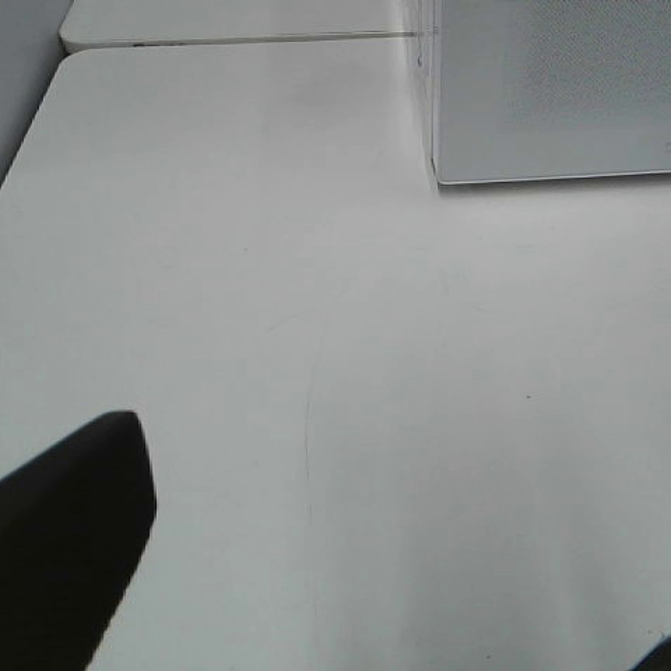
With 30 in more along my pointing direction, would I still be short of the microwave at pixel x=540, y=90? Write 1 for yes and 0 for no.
0
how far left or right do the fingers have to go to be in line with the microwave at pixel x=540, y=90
3.5 in right
